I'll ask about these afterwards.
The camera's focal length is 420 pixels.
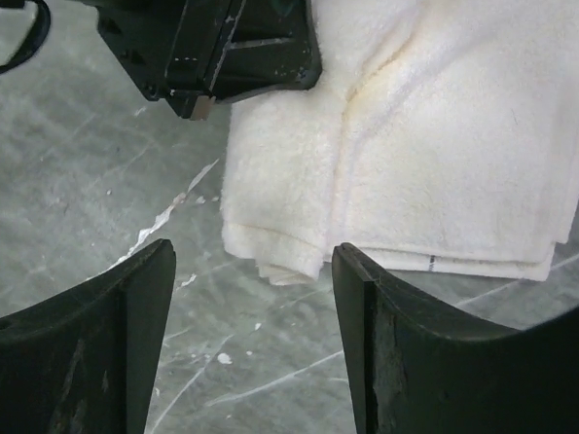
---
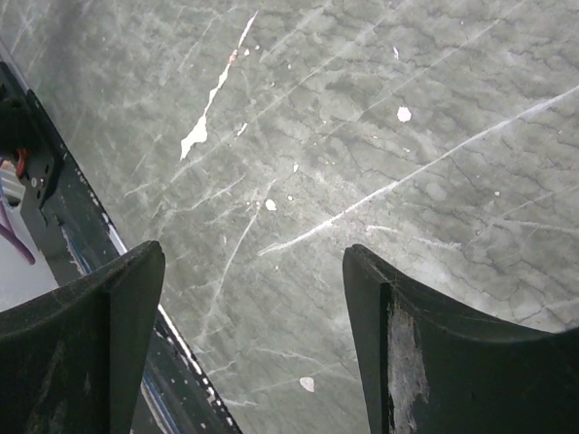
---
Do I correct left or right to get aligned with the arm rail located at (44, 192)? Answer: left
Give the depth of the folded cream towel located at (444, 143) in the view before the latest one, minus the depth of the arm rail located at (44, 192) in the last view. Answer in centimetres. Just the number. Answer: -21
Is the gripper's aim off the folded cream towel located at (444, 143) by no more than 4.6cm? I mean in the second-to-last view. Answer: No
